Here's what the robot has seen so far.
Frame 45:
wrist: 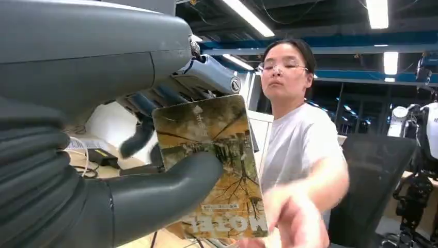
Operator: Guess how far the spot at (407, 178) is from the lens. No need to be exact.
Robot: 1.5 m
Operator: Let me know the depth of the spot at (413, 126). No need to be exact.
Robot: 1.5 m
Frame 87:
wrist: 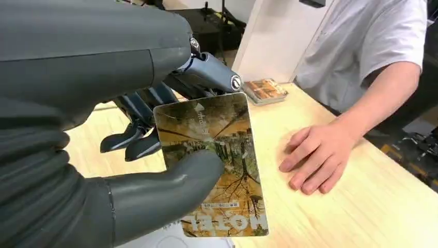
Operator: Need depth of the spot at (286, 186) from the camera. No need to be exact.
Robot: 0.3 m
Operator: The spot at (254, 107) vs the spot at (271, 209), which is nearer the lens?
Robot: the spot at (271, 209)
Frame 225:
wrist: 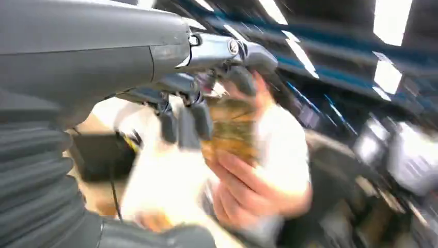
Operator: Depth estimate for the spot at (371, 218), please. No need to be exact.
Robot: 1.5 m
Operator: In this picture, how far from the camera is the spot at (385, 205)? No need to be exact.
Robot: 1.5 m
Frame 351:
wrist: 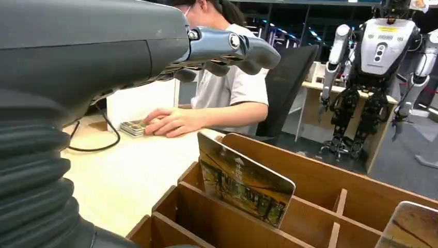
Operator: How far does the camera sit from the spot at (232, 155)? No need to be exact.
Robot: 0.1 m
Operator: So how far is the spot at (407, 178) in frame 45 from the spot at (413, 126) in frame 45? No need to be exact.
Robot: 0.4 m
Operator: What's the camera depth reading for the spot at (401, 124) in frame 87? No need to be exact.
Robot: 0.6 m
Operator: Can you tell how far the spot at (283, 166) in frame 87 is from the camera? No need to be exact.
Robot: 0.3 m
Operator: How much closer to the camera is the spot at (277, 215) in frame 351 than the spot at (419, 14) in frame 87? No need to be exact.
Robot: 0.3 m
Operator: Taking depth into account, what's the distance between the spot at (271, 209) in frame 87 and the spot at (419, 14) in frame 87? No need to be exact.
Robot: 0.4 m
